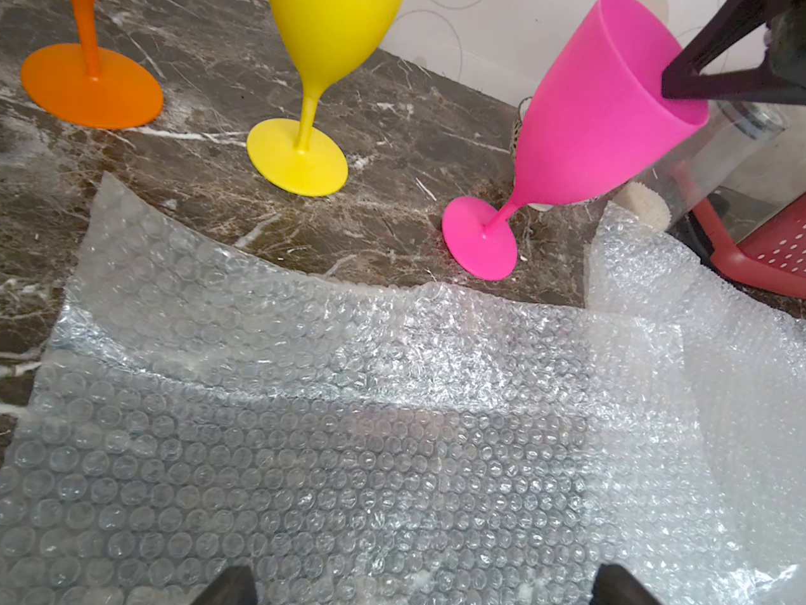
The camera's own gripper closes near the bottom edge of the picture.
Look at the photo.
Query: Looking at this frame, how far are the fingertips from the bubble wrap seen at (345,463)?
Result: 5.5 in
